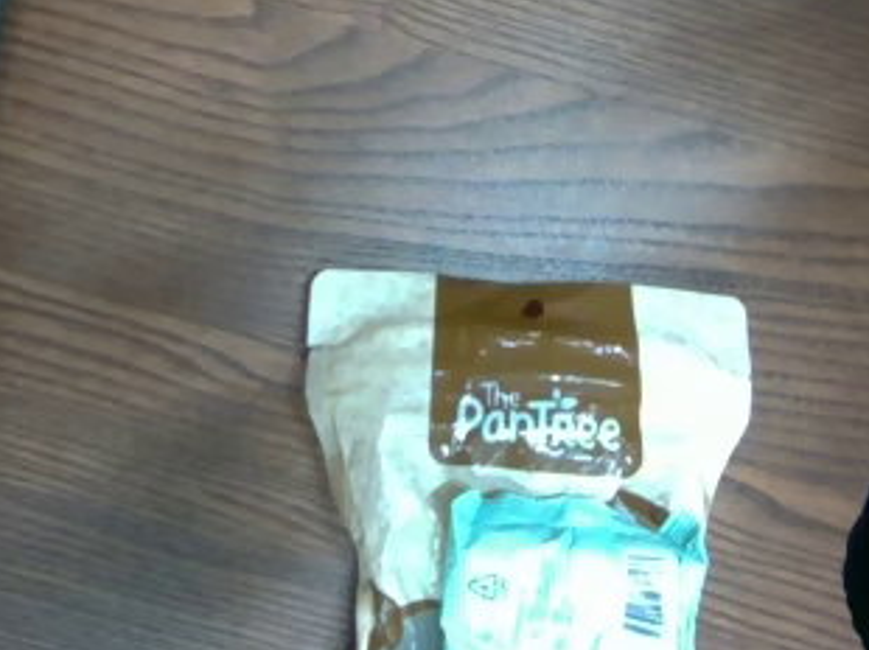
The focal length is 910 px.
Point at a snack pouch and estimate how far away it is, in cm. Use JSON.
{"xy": [528, 410], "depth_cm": 29.6}
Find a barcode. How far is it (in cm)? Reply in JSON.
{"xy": [646, 612], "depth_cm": 26.8}
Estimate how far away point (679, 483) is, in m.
0.299
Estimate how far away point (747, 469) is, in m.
0.335
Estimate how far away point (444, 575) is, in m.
0.279
